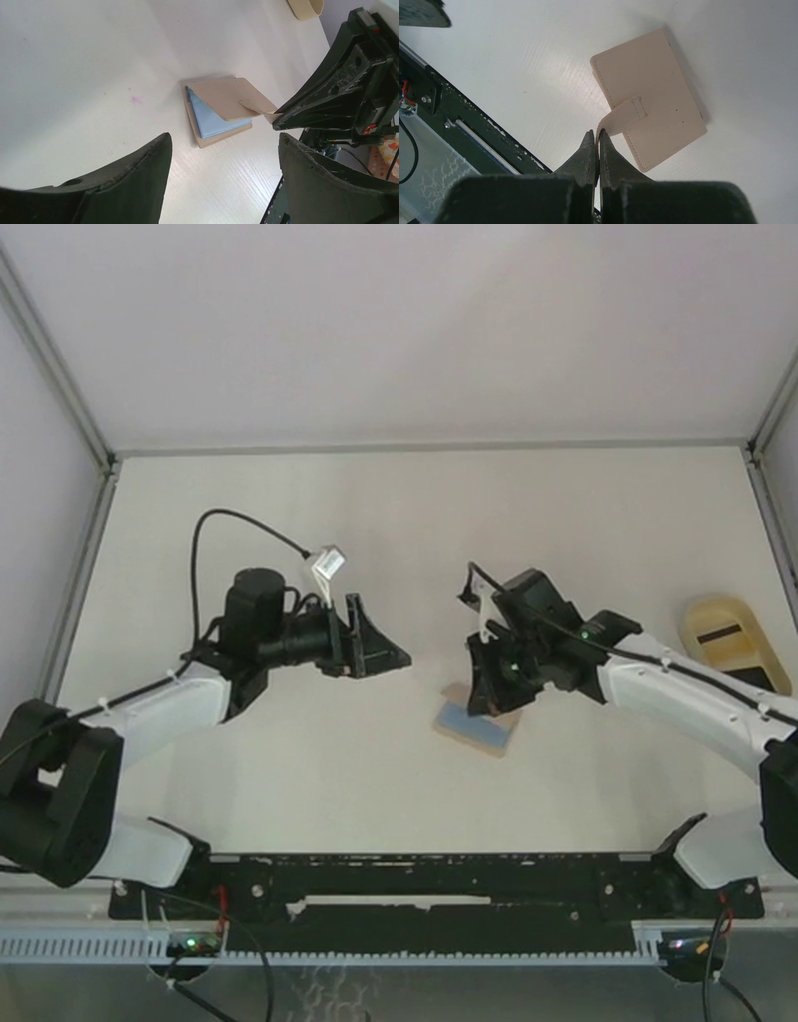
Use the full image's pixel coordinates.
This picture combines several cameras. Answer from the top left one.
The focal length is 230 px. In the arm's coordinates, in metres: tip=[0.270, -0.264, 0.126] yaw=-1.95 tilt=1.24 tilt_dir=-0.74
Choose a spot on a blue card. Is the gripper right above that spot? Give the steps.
Blue card: at (213, 121)
Spot straight below the gripper: (142, 145)
Offset right in the image ≈ 0.089 m
Offset up in the image ≈ 0.032 m
Image right, in the arm's axes = (cos(yaw), sin(yaw)) = (cos(-1.95), sin(-1.95)) = (-0.370, -0.929)
Image up, in the arm's axes = (-sin(yaw), cos(yaw)) = (0.929, -0.370)
Move = offset right × image right + offset up × image up = 0.089 × (-0.370, -0.929) + 0.032 × (0.929, -0.370) = (-0.003, -0.095) m
Goal = tip + move = (0.270, -0.264) + (-0.003, -0.095) = (0.267, -0.359) m
Length of the move = √((-0.003)² + (-0.095)²) = 0.095 m
Lined up (within 0.02 m)? 0.095 ≥ 0.02, so no
